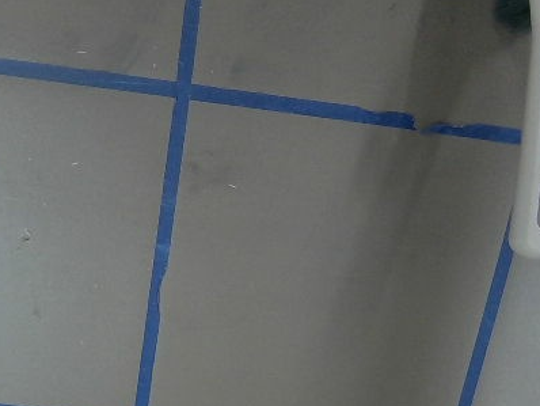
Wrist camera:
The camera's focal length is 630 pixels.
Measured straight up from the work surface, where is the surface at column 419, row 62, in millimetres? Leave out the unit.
0
